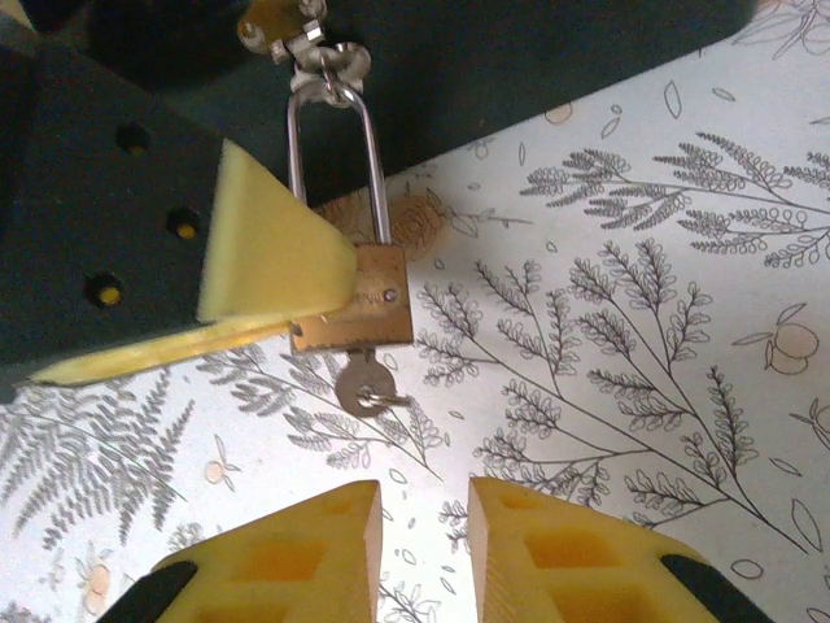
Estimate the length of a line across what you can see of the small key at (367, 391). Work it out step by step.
Actual span ≈ 1.5 cm
Edges: (349, 362), (380, 412)
Apparent span = √((380 − 349)² + (412 − 362)²) = 59 px
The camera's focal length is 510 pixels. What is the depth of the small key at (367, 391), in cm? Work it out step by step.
Depth = focal length × actual span / apparent span = 510 × 1.5 / 59 = 13.0 cm
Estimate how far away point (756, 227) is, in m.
0.138
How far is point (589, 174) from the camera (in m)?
0.161
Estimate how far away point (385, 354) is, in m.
0.173
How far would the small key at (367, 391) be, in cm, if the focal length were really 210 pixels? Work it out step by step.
Depth = focal length × actual span / apparent span = 210 × 1.5 / 59 = 5.3 cm
